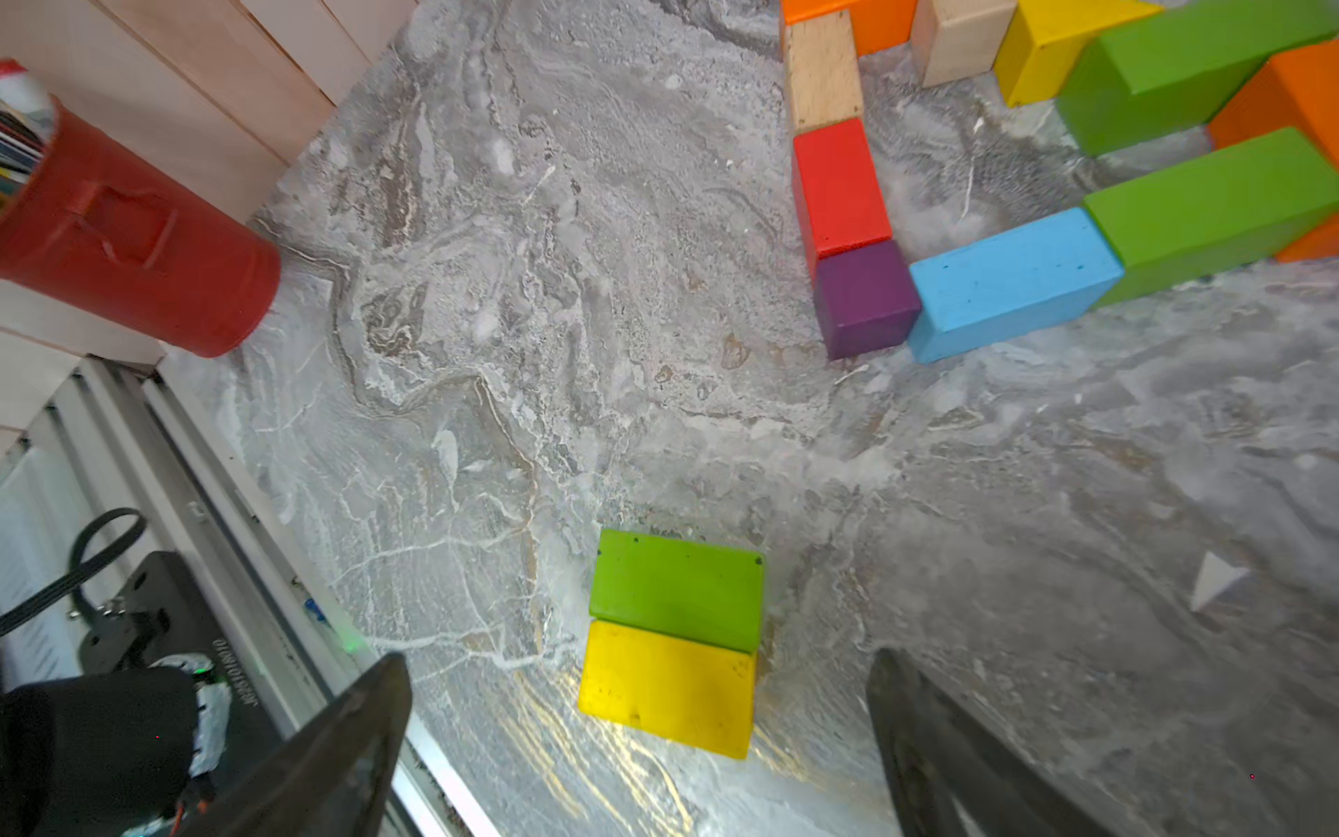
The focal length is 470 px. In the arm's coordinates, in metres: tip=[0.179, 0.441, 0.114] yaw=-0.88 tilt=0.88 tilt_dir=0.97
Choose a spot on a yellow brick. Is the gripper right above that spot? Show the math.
Yellow brick: pixel (671, 687)
Spot straight below the gripper: (707, 652)
Offset right in the picture ≈ -0.013 m
Offset up in the picture ≈ -0.010 m
Picture right, in the arm's axes = (cos(yaw), sin(yaw)) = (cos(-0.88), sin(-0.88)) = (0.637, -0.771)
Picture up, in the arm's axes = (-sin(yaw), cos(yaw)) = (0.771, 0.637)
Move = offset right × picture right + offset up × picture up = -0.013 × (0.637, -0.771) + (-0.010) × (0.771, 0.637) = (-0.016, 0.004) m
Goal = tip + move = (0.179, 0.441) + (-0.016, 0.004) = (0.163, 0.445) m
Distance to move = √((-0.016)² + 0.004²) = 0.016 m
Lined up (within 0.02 m)? 0.016 < 0.02, so yes
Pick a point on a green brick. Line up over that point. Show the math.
Green brick: pixel (667, 585)
Spot straight below the gripper: (707, 652)
Offset right in the picture ≈ -0.012 m
Offset up in the picture ≈ 0.019 m
Picture right, in the arm's axes = (cos(yaw), sin(yaw)) = (cos(-0.88), sin(-0.88)) = (0.637, -0.771)
Picture up, in the arm's axes = (-sin(yaw), cos(yaw)) = (0.771, 0.637)
Move = offset right × picture right + offset up × picture up = -0.012 × (0.637, -0.771) + 0.019 × (0.771, 0.637) = (0.007, 0.021) m
Goal = tip + move = (0.179, 0.441) + (0.007, 0.021) = (0.186, 0.462) m
Distance to move = √(0.007² + 0.021²) = 0.022 m
Lined up before moving (within 0.02 m)? 0.022 ≥ 0.02, so no
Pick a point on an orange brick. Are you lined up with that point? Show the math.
Orange brick: pixel (881, 33)
Spot straight below the gripper: (707, 652)
Offset right in the picture ≈ 0.096 m
Offset up in the picture ≈ 0.258 m
Picture right, in the arm's axes = (cos(yaw), sin(yaw)) = (cos(-0.88), sin(-0.88)) = (0.637, -0.771)
Picture up, in the arm's axes = (-sin(yaw), cos(yaw)) = (0.771, 0.637)
Move = offset right × picture right + offset up × picture up = 0.096 × (0.637, -0.771) + 0.258 × (0.771, 0.637) = (0.260, 0.090) m
Goal = tip + move = (0.179, 0.441) + (0.260, 0.090) = (0.439, 0.531) m
Distance to move = √(0.260² + 0.090²) = 0.275 m
Lined up (within 0.02 m)? 0.275 ≥ 0.02, so no
